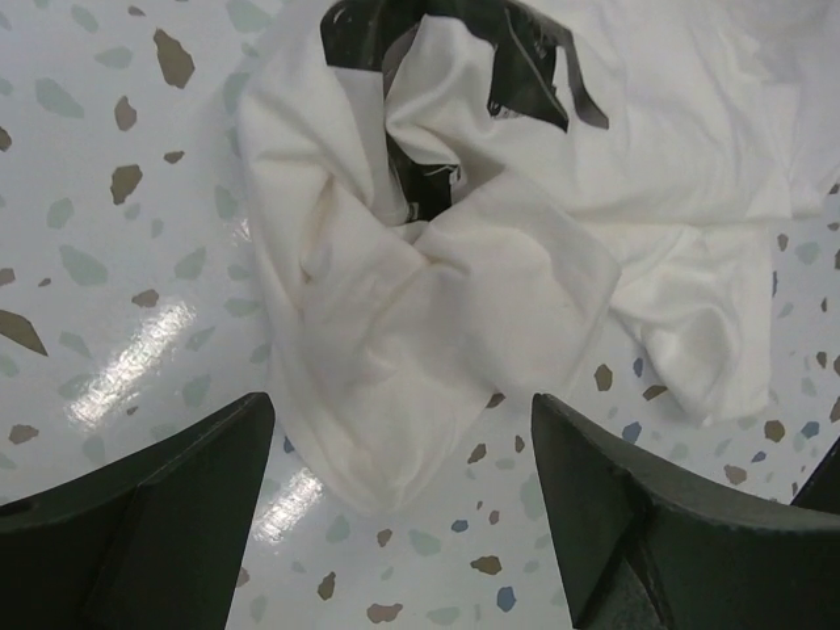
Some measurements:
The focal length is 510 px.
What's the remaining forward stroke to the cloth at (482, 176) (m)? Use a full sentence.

Projected onto the approach axis, the distance from the fingertips to the cloth comes to 0.108 m.

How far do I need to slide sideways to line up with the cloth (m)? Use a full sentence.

The lateral shift required before the jaws line up with the cloth is 0.032 m to the right.

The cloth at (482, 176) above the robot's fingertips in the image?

Yes.

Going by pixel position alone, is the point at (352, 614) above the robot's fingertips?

No.

